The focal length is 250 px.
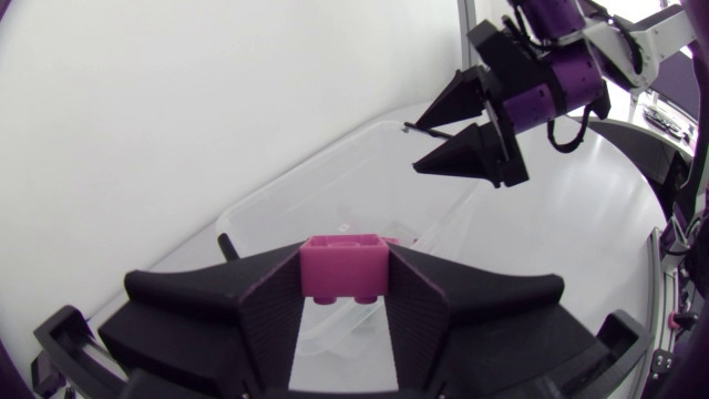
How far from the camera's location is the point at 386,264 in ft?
0.289

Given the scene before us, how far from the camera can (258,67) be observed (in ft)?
1.669

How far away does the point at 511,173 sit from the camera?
151 millimetres

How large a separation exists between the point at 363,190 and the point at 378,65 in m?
0.575

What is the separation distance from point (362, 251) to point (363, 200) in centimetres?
29.2

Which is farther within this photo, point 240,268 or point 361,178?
point 361,178

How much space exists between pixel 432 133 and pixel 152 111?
1.643ft

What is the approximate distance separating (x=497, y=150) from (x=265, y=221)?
0.253 metres

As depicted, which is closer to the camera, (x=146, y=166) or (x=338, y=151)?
(x=338, y=151)

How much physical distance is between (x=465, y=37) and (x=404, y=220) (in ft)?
2.468

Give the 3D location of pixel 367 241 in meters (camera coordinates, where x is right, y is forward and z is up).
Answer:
(0.010, 0.108, -0.026)

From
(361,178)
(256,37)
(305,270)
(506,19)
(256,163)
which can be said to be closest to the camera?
(305,270)

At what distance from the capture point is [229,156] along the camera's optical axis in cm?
53.5

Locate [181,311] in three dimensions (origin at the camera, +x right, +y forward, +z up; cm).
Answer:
(-3.3, 3.7, -2.6)

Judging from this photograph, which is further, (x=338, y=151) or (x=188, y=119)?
(x=188, y=119)

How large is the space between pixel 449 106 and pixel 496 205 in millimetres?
267

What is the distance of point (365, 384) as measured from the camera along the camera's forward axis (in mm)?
228

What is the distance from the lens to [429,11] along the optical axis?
2.892 feet

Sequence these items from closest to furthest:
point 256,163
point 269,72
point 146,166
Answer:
point 146,166 → point 269,72 → point 256,163

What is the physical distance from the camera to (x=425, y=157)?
21.3cm

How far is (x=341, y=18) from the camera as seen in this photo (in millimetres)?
611

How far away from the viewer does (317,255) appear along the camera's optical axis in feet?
0.290

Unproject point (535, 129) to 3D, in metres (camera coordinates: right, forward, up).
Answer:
(0.585, 0.594, 0.158)
